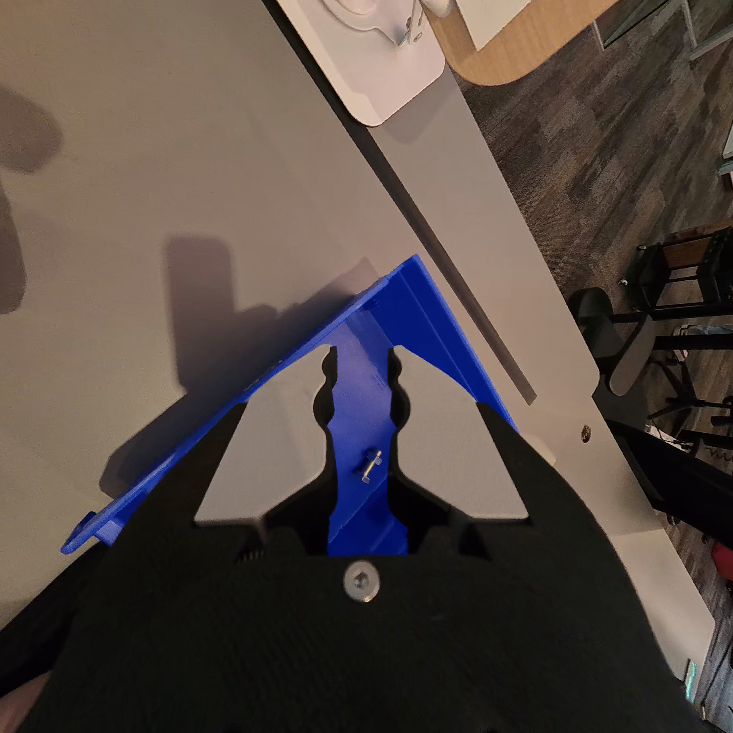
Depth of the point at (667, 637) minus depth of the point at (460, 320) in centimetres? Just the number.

46

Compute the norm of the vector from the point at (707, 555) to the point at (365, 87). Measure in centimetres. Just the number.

461

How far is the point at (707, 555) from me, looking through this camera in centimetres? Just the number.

290

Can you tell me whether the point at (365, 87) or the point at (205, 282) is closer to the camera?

point at (205, 282)

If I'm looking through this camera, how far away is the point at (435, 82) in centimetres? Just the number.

37

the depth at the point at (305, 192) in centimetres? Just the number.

30

